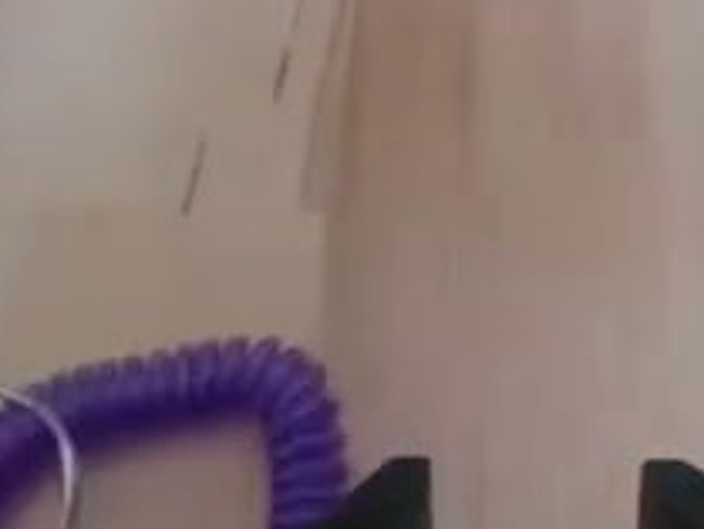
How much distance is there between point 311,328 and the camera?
0.143 m

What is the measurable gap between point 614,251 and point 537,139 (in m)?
0.022

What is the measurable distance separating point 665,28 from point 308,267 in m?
0.066

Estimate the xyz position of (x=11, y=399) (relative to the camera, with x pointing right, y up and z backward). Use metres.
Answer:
(-0.043, -0.017, -0.141)

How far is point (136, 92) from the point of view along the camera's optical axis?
172 mm

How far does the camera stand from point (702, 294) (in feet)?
0.451

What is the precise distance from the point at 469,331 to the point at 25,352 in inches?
2.31

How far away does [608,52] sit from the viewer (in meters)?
0.163

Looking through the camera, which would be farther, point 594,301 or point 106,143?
point 106,143

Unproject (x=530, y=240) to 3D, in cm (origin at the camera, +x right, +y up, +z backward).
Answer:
(2.4, 0.3, -14.6)

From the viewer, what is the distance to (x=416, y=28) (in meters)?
0.171

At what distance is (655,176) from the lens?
0.149m

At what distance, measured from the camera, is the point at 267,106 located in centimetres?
16.6

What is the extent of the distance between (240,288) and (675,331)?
0.057 metres

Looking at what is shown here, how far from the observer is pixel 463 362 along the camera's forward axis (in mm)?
137

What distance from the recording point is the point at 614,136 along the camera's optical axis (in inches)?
6.06

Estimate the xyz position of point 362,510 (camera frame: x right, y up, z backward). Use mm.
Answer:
(1, -21, -91)

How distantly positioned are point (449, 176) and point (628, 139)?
0.085ft

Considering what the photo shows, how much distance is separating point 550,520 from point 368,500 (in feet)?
0.126

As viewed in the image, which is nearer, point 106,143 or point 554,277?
point 554,277
